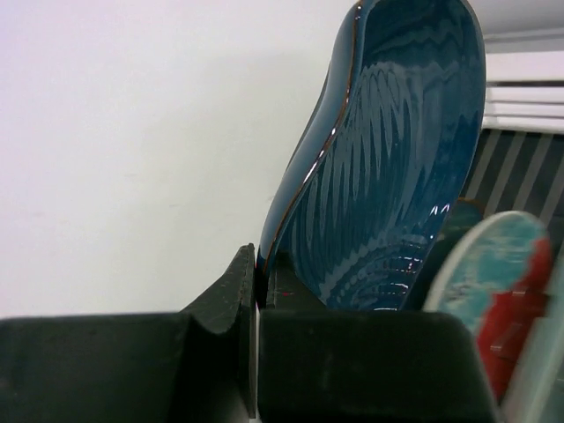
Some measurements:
Input: does the leaf-shaped plate located at (388, 159) exceed 5.2 in in distance from the camera
(yes/no)
Output: yes
Input: camera to the spot at (456, 278) distance pls
Measure in inches. Digits only.
Output: 13
Input: please estimate depth for the spot at (486, 260)
Measure in inches. Digits only.
Output: 13
Input: Depth of the spot at (457, 118) from the viewer (inches)? Digits only.
Output: 7
Input: does the spot at (261, 149) exceed 10 in in distance from the camera
(yes/no)
Output: yes
Input: Estimate the distance from the camera to the spot at (146, 221). Measure in inches. Digits only.
Output: 17
